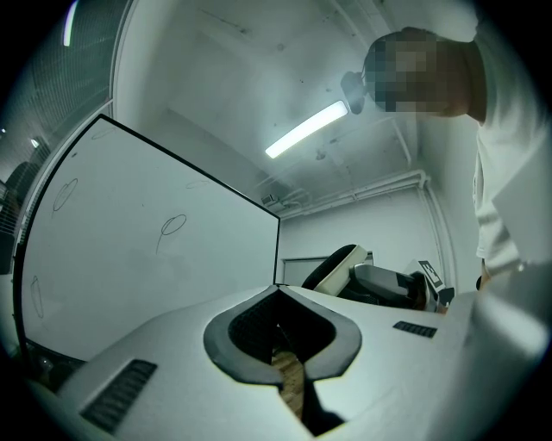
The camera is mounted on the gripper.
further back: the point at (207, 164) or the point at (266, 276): The point at (207, 164).
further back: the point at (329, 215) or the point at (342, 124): The point at (329, 215).
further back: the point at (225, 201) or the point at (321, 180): The point at (321, 180).
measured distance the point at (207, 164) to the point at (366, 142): 3.05 m.
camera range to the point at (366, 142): 1.96 m.
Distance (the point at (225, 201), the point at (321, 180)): 2.82 m.
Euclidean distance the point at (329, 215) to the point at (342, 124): 1.92 m.
